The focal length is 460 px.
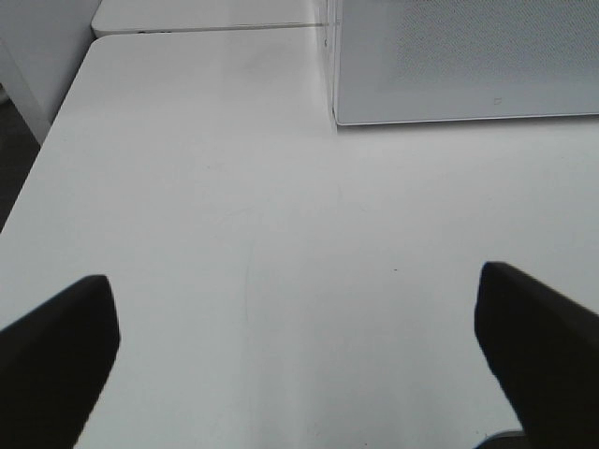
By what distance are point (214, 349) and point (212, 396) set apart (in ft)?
0.121

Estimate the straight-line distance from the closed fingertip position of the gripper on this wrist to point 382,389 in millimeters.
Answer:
269

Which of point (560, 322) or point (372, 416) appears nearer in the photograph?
point (560, 322)

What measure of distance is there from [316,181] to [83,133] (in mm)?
293

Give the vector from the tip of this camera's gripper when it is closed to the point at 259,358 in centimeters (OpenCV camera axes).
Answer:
(-3.1, 9.4, 25.5)

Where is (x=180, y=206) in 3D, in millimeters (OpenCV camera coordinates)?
(-123, 2, 482)

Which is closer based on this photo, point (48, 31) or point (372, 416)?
point (372, 416)

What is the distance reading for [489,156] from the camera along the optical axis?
0.514 meters

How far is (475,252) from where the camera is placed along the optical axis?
43.4cm

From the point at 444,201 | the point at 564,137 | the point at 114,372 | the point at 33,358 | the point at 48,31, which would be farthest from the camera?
the point at 48,31

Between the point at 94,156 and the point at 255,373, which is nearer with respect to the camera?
the point at 255,373

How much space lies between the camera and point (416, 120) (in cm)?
54.0

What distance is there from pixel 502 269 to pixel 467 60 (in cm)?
42.3

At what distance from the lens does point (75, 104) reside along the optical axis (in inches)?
23.63

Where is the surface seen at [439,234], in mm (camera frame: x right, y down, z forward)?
(137, 29, 449)

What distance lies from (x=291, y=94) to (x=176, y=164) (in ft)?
0.587

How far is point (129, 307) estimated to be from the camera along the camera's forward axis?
0.409 metres

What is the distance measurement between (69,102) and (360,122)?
1.230ft

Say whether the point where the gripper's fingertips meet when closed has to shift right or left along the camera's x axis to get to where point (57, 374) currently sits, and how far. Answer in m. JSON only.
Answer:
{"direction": "left", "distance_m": 0.048}

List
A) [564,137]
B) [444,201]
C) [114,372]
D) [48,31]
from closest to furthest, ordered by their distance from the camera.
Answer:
[114,372]
[444,201]
[564,137]
[48,31]

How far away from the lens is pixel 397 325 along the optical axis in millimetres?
391

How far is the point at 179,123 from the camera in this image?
0.570 m

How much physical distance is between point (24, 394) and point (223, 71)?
1.958ft

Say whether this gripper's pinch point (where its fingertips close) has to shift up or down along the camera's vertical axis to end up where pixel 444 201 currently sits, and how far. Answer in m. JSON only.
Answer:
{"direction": "up", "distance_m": 0.034}

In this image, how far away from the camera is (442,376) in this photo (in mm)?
362

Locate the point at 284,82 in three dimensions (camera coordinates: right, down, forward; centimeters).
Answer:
(-1.7, -16.1, 61.4)

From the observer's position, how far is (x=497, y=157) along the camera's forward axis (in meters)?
0.513
